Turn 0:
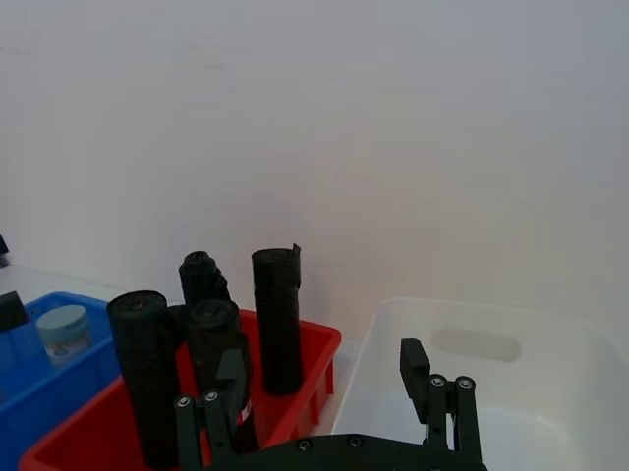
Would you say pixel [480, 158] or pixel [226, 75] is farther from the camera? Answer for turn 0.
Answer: Pixel [226, 75].
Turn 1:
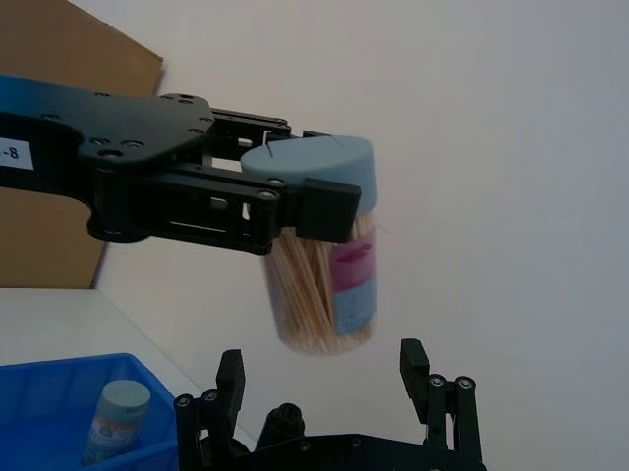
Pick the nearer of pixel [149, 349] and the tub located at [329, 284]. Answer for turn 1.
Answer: The tub located at [329, 284].
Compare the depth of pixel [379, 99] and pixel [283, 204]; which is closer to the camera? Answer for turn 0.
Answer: Pixel [379, 99].
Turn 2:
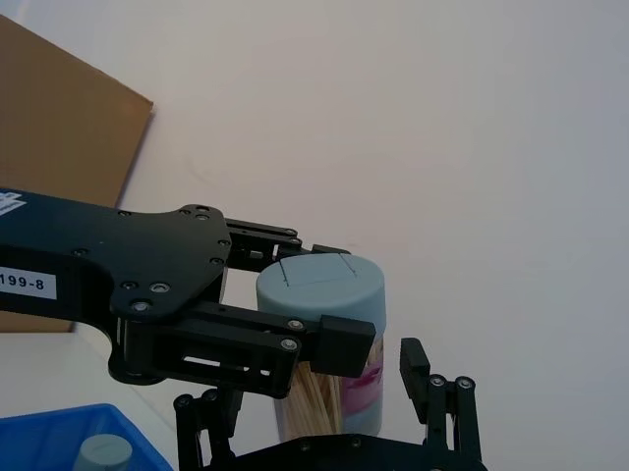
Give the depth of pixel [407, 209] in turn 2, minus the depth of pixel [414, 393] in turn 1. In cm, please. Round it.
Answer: 34 cm.
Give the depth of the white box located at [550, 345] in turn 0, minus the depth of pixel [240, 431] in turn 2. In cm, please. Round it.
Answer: -17 cm.
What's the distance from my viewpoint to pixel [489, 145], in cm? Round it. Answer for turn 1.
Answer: About 41 cm.
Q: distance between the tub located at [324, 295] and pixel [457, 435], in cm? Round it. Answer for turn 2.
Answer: About 6 cm.
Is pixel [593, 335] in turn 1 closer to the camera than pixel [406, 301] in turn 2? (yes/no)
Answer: Yes.
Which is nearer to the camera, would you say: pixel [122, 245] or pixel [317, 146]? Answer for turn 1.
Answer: Pixel [317, 146].
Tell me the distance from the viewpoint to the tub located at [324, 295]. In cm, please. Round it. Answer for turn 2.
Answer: About 14 cm.
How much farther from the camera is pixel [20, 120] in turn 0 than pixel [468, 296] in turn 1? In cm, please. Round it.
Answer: 22 cm.
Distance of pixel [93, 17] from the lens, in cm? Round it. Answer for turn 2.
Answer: About 102 cm.
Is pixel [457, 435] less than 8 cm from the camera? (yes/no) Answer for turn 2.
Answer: No.
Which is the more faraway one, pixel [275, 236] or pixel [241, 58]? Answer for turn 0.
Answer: Pixel [275, 236].
